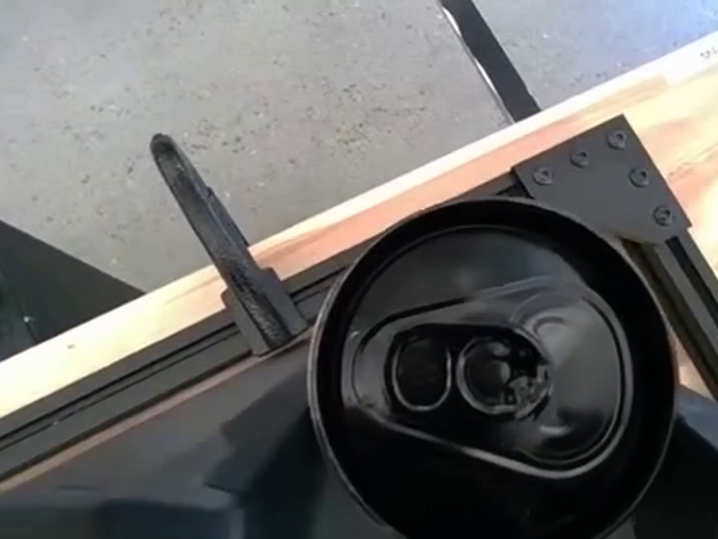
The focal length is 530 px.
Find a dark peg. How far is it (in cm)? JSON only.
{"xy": [212, 221], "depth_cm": 19.3}
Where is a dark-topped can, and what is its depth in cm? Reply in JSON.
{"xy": [489, 367], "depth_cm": 8.3}
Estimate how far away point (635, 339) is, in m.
0.085
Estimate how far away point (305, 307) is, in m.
0.213
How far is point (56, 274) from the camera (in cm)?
56.3
